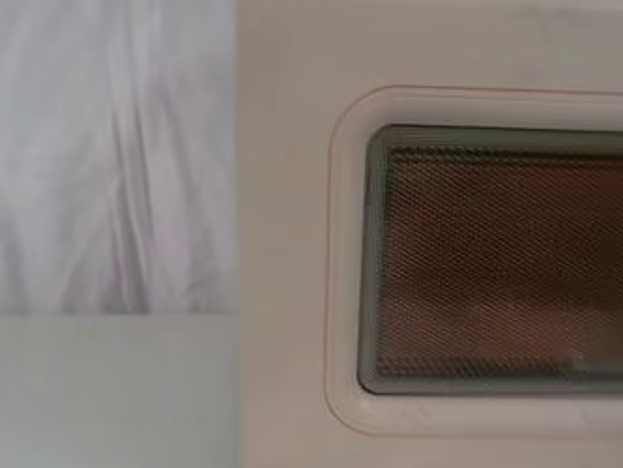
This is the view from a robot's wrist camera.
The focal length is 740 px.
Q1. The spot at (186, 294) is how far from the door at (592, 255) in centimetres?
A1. 43.2

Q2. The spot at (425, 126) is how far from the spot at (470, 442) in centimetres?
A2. 15.6

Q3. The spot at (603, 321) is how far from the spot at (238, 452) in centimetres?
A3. 22.2

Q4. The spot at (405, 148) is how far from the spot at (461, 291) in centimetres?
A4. 7.2

